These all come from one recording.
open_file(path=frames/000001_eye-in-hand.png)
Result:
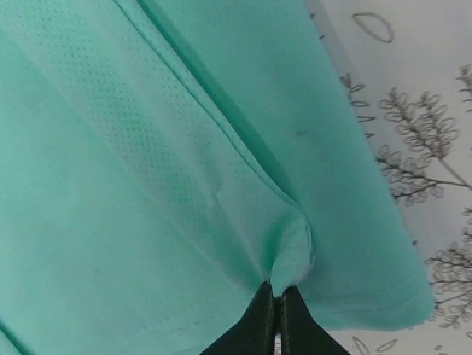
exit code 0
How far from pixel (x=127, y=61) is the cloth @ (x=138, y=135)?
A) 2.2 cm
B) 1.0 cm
A

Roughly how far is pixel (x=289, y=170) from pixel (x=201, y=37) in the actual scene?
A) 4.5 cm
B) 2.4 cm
A

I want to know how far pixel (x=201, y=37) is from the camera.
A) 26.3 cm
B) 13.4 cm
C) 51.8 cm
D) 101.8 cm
B

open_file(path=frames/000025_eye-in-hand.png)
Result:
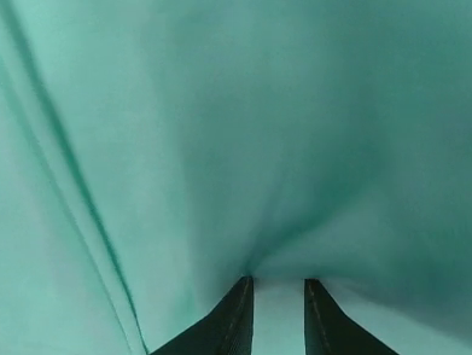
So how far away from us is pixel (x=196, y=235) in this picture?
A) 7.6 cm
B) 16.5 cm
B

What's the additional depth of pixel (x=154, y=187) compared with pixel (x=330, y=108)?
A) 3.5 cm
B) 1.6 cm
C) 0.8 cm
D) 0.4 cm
A

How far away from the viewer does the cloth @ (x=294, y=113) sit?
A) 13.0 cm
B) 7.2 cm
A

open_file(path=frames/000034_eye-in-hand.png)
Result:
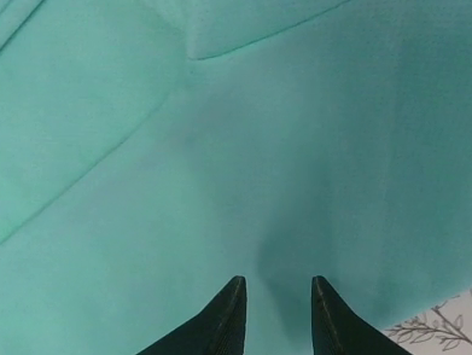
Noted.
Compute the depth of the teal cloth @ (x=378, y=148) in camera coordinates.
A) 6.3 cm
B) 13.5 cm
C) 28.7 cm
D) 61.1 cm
B

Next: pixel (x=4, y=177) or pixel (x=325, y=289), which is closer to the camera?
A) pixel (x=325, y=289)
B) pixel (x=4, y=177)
A

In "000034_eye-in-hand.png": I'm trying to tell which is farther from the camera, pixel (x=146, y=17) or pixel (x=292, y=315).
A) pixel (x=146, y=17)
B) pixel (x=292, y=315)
B

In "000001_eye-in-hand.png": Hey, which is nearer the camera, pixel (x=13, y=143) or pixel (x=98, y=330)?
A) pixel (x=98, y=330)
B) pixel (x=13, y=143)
B

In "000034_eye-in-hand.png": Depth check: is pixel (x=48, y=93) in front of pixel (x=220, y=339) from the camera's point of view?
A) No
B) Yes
A

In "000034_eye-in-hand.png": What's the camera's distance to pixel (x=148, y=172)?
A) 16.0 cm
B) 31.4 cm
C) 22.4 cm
A

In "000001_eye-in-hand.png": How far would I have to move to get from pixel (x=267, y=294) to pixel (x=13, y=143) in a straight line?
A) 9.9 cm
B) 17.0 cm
A

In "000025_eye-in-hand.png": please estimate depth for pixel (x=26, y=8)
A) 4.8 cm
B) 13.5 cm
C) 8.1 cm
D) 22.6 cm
B

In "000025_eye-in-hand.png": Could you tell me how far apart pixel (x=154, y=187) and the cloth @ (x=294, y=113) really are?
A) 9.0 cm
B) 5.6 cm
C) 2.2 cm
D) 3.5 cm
B

